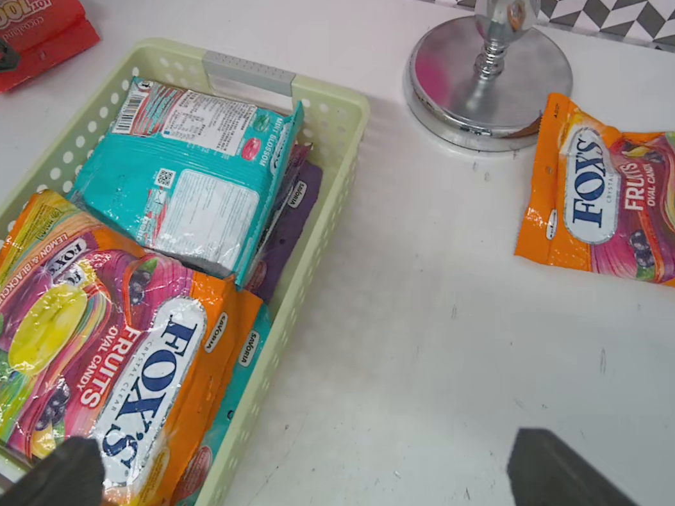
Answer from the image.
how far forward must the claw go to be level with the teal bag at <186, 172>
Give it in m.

0.226 m

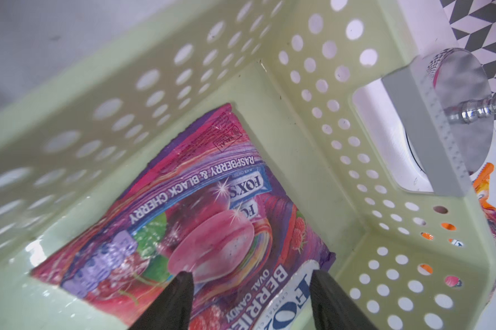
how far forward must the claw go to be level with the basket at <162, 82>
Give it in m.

0.024 m

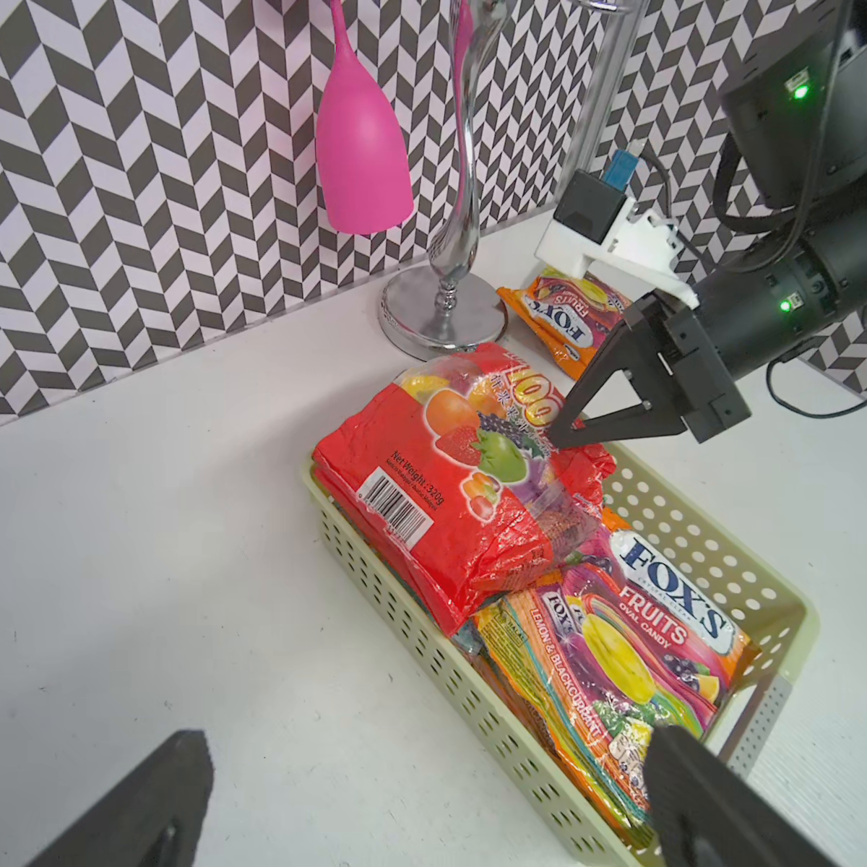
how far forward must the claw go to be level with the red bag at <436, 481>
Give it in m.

0.201 m

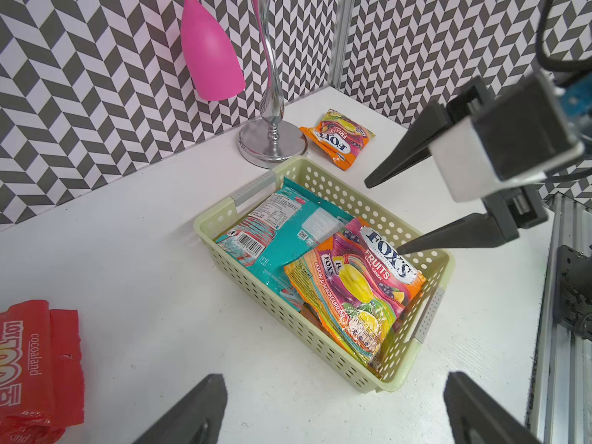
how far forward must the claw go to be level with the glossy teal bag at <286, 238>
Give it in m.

0.244 m

